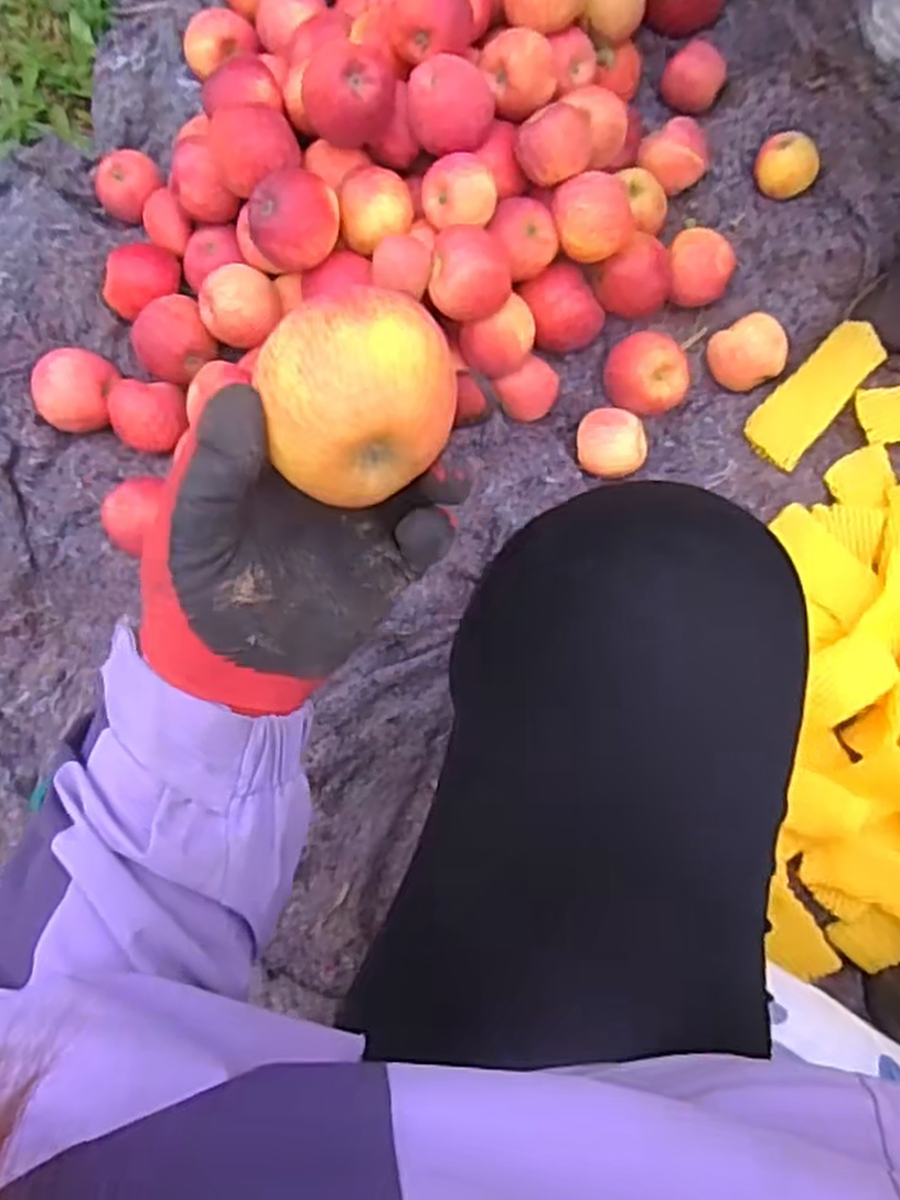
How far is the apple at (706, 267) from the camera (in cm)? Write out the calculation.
Opposite edges: (701, 226), (701, 307)
Actual span ≈ 8.4 cm
Apparent span = 307 - 226 = 81 px
Focal length ≈ 860 px
Distance from the camera = focal length · actual span / apparent span = 860 · 8.4 / 81 = 89.2 cm
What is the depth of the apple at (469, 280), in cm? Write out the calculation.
Opposite edges: (469, 225), (469, 323)
Actual span ≈ 9.0 cm
Apparent span = 323 - 225 = 98 px
Distance from the camera = focal length · actual span / apparent span = 860 · 9.0 / 98 = 79.0 cm
